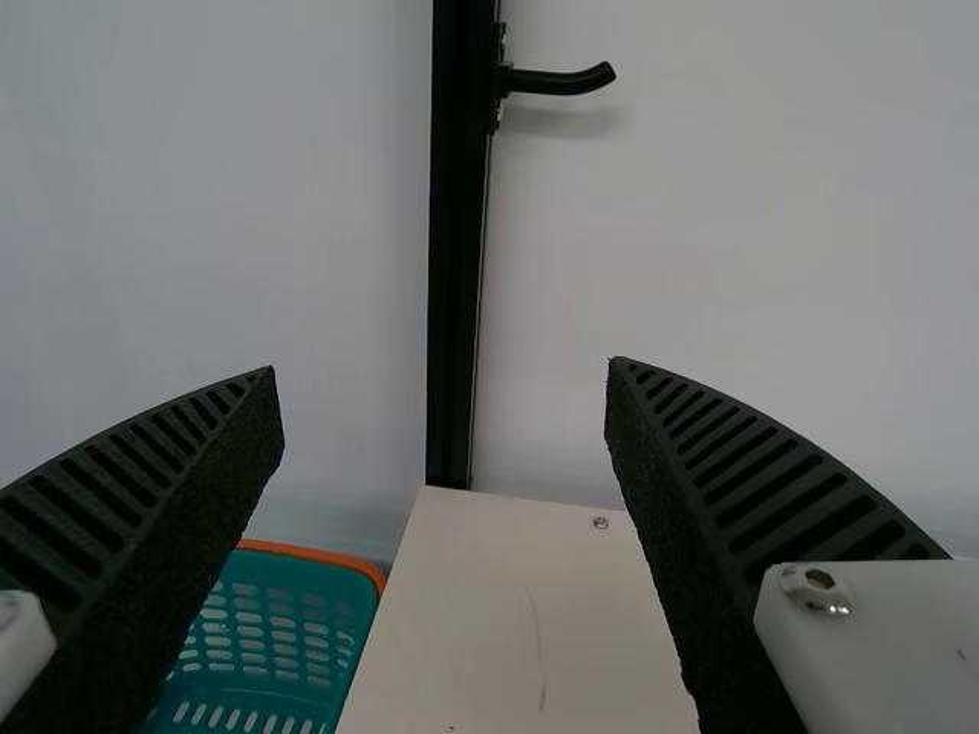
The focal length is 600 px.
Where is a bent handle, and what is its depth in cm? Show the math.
Pixel: (560, 83)
Endpoints: (500, 81), (615, 77)
Size in the image = sqrt((615 - 500)^2 + (81 - 77)^2) = 115 px
Real size: about 7.8 cm
Depth = focal length * real size / size in the image = 600 * 7.8 / 115 = 40.7 cm
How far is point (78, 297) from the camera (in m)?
0.551
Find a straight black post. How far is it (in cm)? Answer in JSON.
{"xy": [456, 230], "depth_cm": 45.1}
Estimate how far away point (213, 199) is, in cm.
49.5
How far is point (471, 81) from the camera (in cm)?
39.8
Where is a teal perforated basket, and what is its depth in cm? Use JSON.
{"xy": [274, 613], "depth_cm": 56.5}
